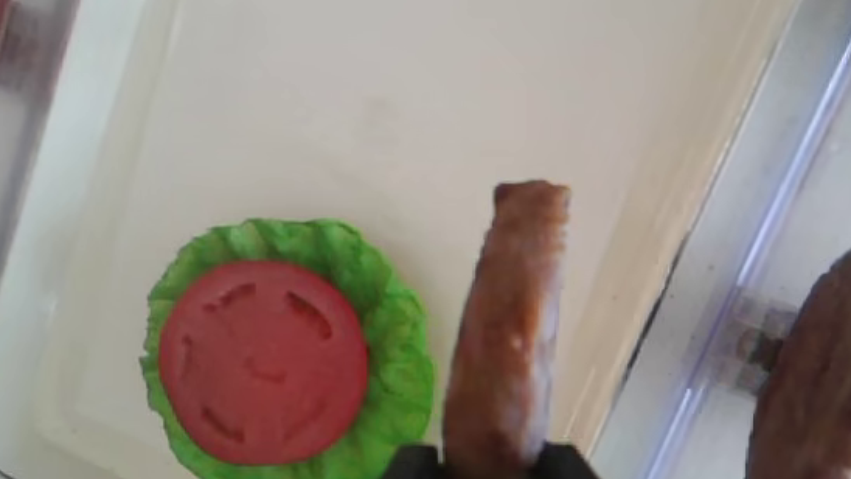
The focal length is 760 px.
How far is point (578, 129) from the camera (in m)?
0.286
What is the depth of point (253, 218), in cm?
31.6
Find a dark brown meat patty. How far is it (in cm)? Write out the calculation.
Pixel: (503, 349)
Endpoints: (445, 410), (547, 420)
Size in the image = sqrt((547 - 445)**2 + (420 - 410)**2) = 102 px
Physical size ~ 1.5 cm
Depth = focal length * physical size / size in the image = 760 * 1.5 / 102 = 11.2 cm
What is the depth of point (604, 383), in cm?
29.5
